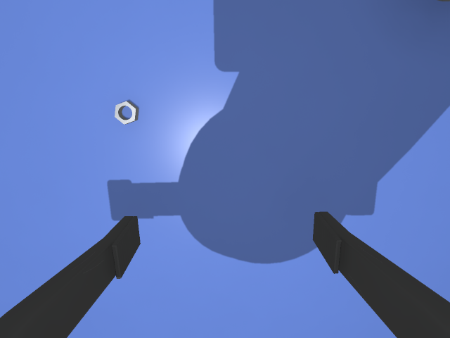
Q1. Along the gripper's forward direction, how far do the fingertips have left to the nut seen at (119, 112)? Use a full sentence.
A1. Only counting the approach direction, the nut seen at (119, 112) is forward of the fingertip plane by 3.2 cm.

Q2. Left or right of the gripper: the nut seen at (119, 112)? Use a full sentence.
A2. To grasp the nut seen at (119, 112), the jaws have to slide left.

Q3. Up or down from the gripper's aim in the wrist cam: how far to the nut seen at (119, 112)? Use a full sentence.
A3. Measured in the wrist cam image, the nut seen at (119, 112)'s vertical distance from the end effector's aim line is 6.6 cm up.

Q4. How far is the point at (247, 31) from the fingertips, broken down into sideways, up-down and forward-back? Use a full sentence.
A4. The displacement from the fingertips to the point at (247, 31) in the end-effector frame is 1.4 cm to the right, 11.5 cm up and 3.8 cm forward.

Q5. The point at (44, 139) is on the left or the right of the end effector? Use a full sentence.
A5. To bring the tool in line with the point at (44, 139), nudge it left.

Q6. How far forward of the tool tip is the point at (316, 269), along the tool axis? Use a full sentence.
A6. Ignoring sideways offset, the point at (316, 269) is ahead of the fingertips along the gripper's pointing direction by 3.1 cm.

